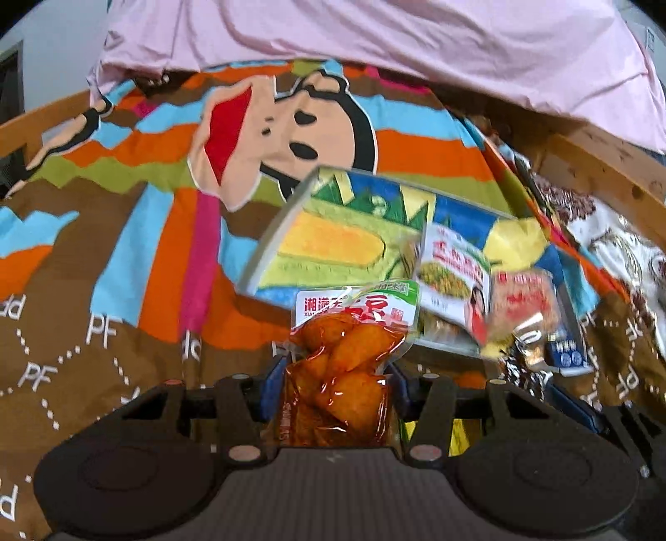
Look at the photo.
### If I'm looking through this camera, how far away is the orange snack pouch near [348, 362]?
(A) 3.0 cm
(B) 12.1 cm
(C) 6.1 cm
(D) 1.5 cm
B

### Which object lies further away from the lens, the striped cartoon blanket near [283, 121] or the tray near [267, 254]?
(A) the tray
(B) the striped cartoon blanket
B

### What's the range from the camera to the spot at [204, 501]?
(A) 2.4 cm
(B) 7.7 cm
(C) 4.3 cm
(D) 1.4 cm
C

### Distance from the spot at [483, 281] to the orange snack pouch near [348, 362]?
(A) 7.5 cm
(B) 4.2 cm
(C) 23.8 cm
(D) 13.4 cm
C

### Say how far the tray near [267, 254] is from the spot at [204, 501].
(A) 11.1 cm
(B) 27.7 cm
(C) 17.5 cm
B

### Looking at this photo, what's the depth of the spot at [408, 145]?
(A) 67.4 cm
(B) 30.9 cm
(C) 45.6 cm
C

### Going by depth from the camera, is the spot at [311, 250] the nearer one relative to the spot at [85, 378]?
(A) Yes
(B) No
B

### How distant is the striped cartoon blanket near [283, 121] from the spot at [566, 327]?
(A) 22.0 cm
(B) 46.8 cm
B

